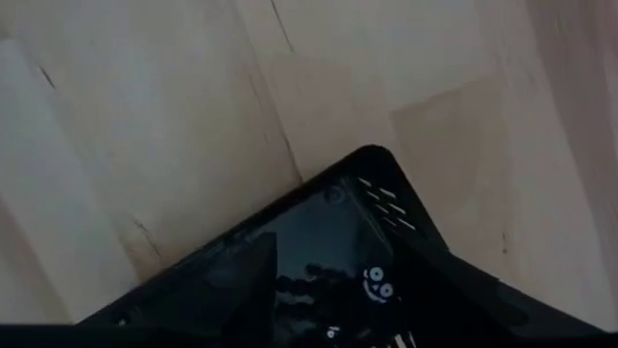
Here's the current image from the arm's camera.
From the look of it, the surface at (119,276) is 17.5 cm from the camera.
Measured in 3D, the distance from the surface at (67,175) to the surface at (119,276) is 5.3 cm.
A string stretched from the surface at (365,139) to the surface at (284,279) would measure 7.4 cm.
In the real scene, the surface at (28,186) and the surface at (191,74) are separated by 9.1 cm, point to point.
Along the camera's viewing axis, the surface at (191,74) is 15.6 cm out.
